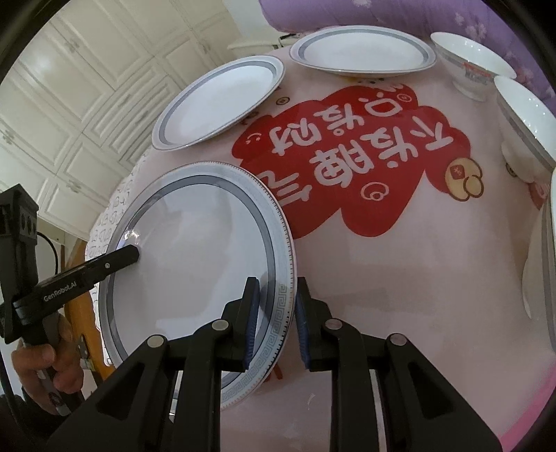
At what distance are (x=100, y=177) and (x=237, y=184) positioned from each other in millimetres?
1809

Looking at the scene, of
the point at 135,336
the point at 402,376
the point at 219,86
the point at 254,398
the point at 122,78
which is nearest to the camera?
the point at 402,376

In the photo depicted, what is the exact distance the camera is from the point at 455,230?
107 millimetres

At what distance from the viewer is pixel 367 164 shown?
5.87 inches

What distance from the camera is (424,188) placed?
0.126 metres

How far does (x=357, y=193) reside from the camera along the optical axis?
0.471 ft

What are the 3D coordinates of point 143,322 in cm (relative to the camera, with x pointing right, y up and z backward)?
(-11.6, -8.4, -15.2)

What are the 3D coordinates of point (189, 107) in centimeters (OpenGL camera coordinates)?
(-13.5, 19.4, -28.5)

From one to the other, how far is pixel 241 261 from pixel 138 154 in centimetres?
180.0

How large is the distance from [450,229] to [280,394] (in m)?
0.157

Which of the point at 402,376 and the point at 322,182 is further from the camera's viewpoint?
the point at 322,182

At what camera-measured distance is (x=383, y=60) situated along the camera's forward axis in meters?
0.198

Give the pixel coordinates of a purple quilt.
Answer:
(382, 13)

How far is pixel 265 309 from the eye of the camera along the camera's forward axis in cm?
11.3

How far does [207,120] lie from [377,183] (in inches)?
9.08

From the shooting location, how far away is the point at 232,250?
0.147 m

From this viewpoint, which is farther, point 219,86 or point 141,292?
point 219,86

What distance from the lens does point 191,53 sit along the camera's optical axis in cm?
118.4
